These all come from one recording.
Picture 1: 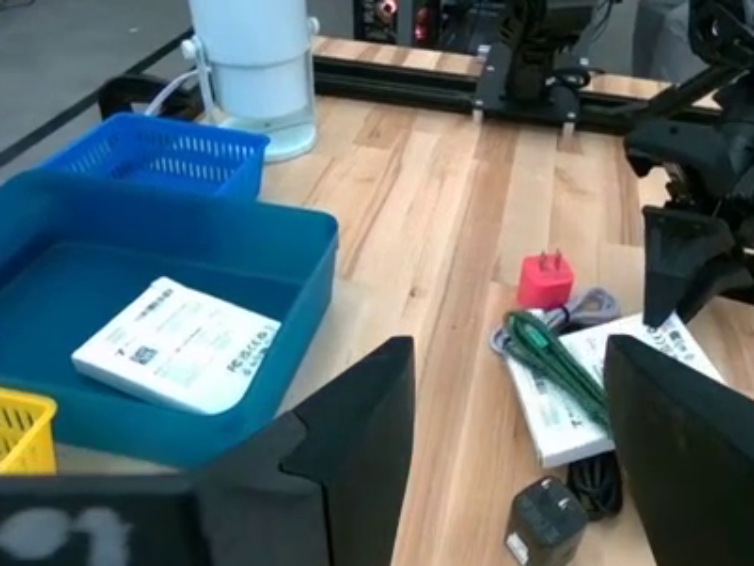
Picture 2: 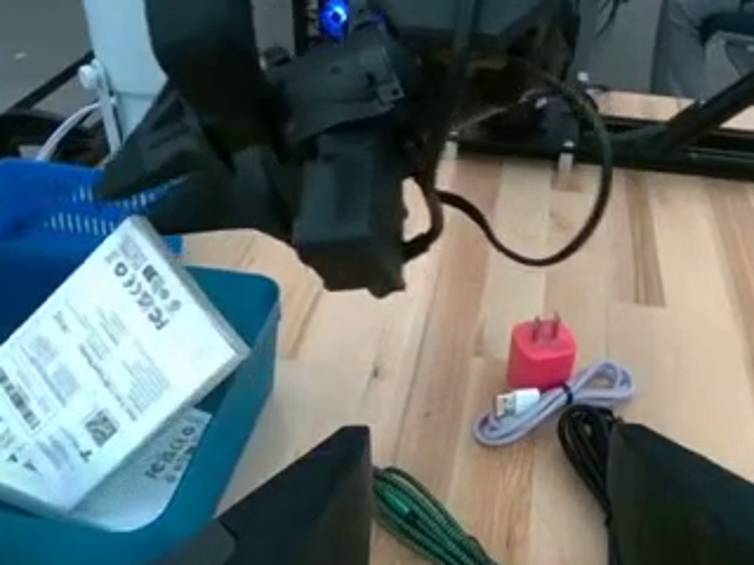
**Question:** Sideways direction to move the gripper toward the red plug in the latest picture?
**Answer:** right

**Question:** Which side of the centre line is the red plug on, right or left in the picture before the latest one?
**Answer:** right

